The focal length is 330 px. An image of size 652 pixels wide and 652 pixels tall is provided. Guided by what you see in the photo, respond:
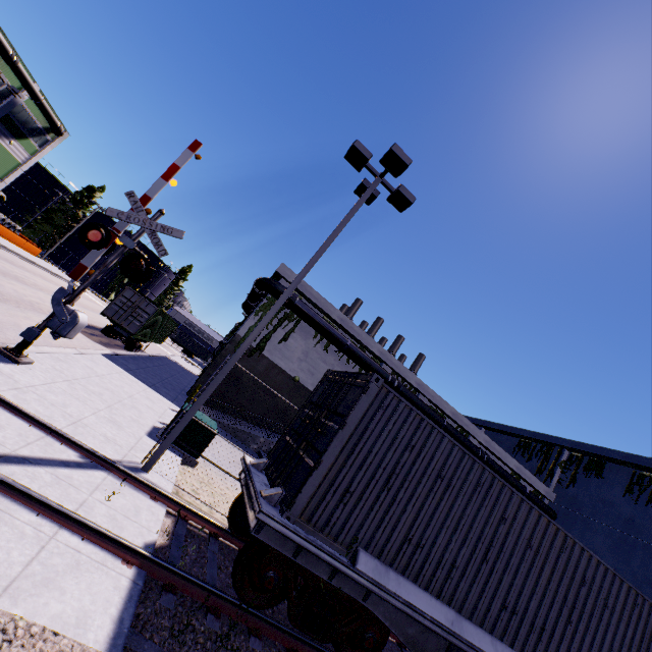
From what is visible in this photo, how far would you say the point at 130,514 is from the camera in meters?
5.32

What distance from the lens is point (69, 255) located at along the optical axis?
58.2m

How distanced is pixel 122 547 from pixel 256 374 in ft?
59.5

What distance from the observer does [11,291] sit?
15.5m

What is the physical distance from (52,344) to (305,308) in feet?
44.4

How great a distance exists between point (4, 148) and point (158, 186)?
4600 centimetres

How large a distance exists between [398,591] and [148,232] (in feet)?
32.5

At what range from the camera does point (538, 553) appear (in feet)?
21.0

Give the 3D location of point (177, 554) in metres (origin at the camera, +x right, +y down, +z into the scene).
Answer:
(-2.43, 3.74, 5.34)

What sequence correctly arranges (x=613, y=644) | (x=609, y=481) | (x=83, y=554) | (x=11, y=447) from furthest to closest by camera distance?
(x=609, y=481)
(x=613, y=644)
(x=11, y=447)
(x=83, y=554)

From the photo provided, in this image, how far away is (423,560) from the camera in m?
5.63

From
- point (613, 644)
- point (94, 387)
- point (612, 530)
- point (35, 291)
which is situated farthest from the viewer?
point (612, 530)

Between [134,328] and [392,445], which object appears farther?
[134,328]

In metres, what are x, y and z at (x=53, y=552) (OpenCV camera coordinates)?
(-3.10, 2.57, 3.70)

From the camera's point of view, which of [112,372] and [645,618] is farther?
[112,372]

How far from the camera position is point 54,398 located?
734cm

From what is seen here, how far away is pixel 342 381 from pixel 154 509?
416 cm

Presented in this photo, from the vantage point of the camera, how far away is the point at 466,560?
19.4ft

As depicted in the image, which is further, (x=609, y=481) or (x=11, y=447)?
(x=609, y=481)

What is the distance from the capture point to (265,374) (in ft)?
74.1

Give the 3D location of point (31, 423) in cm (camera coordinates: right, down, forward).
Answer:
(-523, 173, 579)

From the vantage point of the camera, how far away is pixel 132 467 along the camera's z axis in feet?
22.6

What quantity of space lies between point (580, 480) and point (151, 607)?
1404 inches
